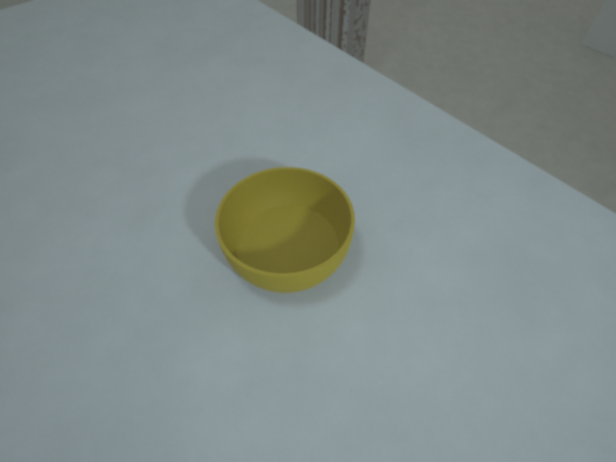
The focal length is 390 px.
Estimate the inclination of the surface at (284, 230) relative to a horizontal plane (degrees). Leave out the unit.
0
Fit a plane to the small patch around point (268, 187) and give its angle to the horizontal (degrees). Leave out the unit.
82
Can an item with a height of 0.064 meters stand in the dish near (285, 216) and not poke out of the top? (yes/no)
no
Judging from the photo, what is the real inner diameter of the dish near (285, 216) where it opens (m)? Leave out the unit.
0.099
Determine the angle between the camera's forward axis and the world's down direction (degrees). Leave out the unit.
37
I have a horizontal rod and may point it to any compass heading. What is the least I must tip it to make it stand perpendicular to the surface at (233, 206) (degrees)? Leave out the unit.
6
